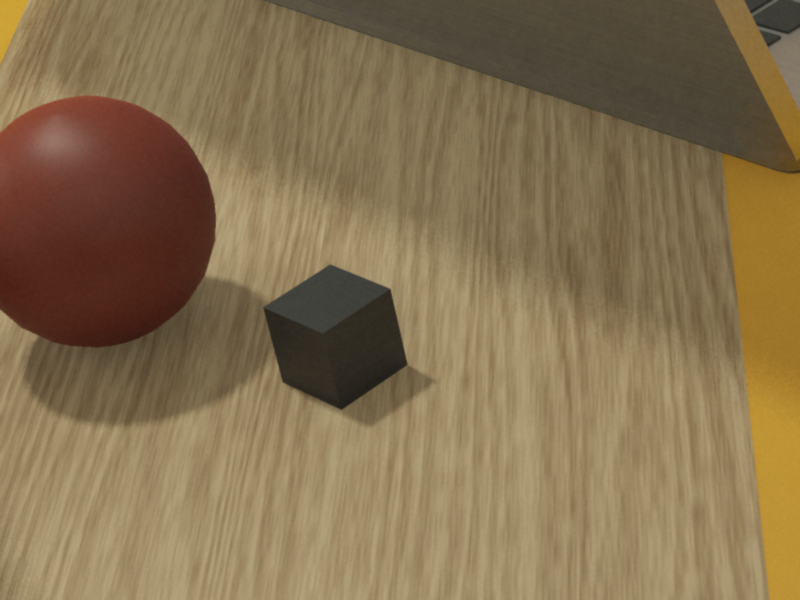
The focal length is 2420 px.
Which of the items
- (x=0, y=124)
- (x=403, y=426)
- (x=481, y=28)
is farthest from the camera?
(x=0, y=124)

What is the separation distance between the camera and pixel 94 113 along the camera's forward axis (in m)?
0.62

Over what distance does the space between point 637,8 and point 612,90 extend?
0.06 m

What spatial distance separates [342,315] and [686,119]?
0.13 metres

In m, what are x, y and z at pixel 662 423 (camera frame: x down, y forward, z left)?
(0.029, 0.574, -0.062)

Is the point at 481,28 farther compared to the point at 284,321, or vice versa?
the point at 481,28

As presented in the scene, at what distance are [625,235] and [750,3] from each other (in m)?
0.11

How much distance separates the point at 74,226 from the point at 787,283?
0.595 feet

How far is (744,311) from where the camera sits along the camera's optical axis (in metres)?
0.61

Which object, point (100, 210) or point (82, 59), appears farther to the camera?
point (82, 59)

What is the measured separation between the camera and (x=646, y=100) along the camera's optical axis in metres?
0.69

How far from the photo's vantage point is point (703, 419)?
57.2 centimetres

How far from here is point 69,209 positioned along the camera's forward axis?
60.9cm

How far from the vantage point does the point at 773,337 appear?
0.60 m

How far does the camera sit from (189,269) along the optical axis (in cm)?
62.9

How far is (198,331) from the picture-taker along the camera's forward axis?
2.133 feet

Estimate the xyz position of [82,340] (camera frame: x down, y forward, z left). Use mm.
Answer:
(11, 632, 83)

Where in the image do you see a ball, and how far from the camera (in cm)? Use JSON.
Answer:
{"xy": [100, 221], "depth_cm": 61.0}
